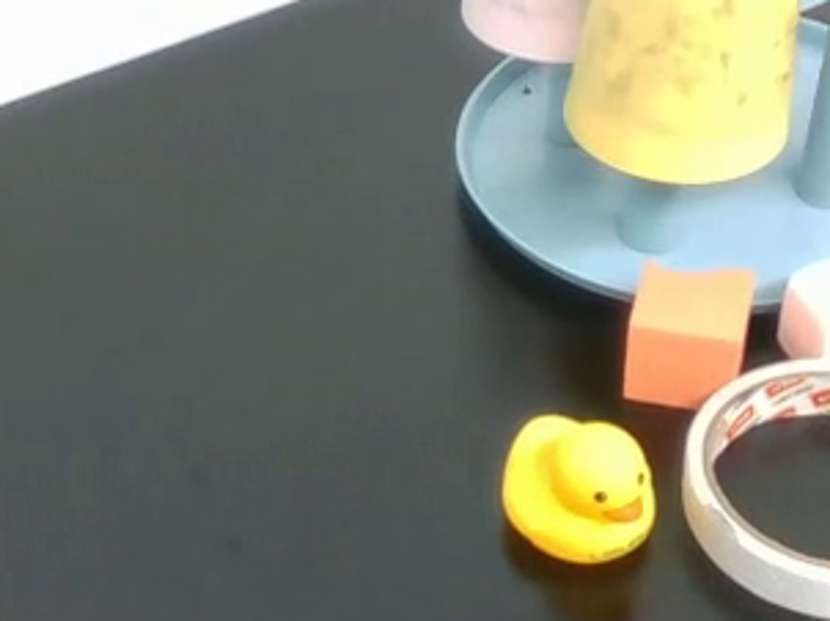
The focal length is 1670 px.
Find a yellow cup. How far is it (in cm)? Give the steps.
Location: (682, 92)
Opposite edges: (586, 13), (794, 31)
Apparent size = sqrt((794 - 586)**2 + (31 - 13)**2) = 209 px
Real size ~ 7.3 cm
Distance = focal length * real size / apparent size = 1670 * 7.3 / 209 = 58.3 cm
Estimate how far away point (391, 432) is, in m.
0.614
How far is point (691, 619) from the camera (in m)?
0.543
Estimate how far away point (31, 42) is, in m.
0.786
